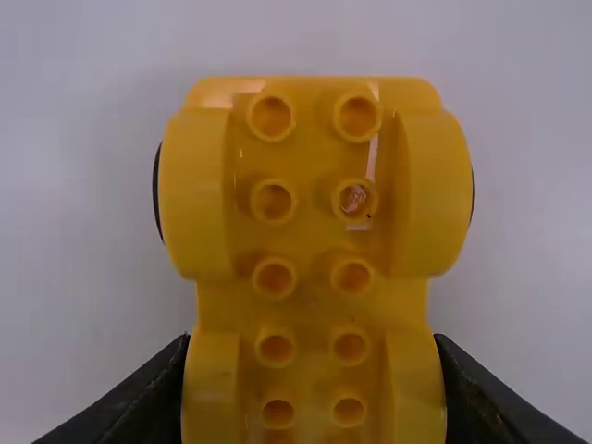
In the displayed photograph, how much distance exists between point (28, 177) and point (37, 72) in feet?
0.094

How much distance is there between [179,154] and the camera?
6.4cm

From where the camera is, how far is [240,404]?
3.17 inches

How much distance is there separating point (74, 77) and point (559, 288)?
15.0cm

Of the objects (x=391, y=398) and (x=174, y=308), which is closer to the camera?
(x=391, y=398)

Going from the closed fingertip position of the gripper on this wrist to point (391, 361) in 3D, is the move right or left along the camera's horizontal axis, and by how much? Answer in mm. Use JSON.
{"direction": "right", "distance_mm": 18}

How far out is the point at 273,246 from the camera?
7.6cm

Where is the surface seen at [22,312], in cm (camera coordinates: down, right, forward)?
(2.6, -8.6, 10.9)

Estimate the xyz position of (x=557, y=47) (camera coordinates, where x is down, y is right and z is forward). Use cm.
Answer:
(-4.7, 6.6, 9.4)

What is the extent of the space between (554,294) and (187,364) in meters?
0.105

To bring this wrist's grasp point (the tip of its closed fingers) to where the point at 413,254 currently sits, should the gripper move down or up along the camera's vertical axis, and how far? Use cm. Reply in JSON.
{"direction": "up", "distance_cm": 2.9}

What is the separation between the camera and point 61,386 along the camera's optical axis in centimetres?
11.4

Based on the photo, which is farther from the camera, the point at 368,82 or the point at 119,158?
the point at 119,158

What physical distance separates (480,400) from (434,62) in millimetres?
80

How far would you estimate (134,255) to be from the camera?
0.106 metres

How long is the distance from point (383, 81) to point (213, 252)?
4.8 cm

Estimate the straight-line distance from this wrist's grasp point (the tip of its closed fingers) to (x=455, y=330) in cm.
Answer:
4.9

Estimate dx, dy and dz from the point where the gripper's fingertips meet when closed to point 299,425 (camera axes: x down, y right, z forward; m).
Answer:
(0.012, -0.002, -0.012)

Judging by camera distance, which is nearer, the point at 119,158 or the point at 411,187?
the point at 411,187

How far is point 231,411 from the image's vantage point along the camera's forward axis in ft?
0.236

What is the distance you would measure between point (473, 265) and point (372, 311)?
4.4cm

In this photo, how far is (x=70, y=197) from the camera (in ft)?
0.335

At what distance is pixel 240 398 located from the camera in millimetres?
82

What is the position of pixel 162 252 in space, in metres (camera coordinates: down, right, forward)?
(0.008, -0.041, 0.105)

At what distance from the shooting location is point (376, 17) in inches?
3.63
